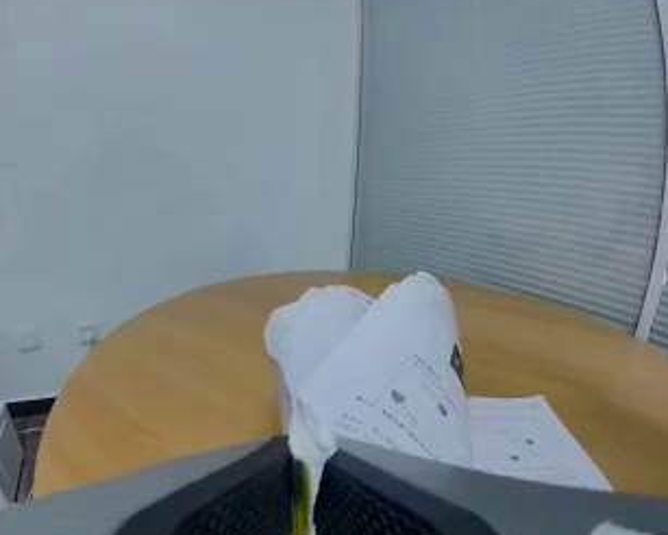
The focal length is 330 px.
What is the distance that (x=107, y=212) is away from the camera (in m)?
1.115

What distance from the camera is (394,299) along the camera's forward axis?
203 mm

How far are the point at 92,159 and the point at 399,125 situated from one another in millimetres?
1198

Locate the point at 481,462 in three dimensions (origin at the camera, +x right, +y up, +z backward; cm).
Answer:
(12.3, -15.5, -23.3)

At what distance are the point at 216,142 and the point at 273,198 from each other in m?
0.357

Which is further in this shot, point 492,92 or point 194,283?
point 194,283

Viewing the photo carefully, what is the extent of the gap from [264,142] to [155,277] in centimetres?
76.7

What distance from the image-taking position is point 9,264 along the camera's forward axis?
36.34 inches

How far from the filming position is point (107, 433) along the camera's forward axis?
23.2cm

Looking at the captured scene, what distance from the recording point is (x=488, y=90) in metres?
0.921

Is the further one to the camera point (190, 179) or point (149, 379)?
point (190, 179)

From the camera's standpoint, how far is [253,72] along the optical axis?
132.9 cm

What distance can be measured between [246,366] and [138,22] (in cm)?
146.6

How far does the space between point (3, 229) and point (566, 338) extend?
1.745 m

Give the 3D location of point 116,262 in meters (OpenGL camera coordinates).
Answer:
(-0.882, 0.028, -1.167)

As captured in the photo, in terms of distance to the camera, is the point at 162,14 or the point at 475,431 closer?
the point at 475,431

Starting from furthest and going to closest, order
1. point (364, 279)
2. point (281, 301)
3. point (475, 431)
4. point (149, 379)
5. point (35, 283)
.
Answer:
point (35, 283)
point (364, 279)
point (281, 301)
point (149, 379)
point (475, 431)

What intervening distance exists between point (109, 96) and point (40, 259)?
70.4 centimetres

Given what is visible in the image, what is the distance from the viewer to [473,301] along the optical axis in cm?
74.3

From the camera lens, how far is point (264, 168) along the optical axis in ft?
4.693

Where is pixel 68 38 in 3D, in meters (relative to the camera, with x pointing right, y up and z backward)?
(-0.999, 0.916, -0.886)

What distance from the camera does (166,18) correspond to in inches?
42.61

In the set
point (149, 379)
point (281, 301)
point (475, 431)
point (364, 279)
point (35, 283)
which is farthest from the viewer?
point (35, 283)
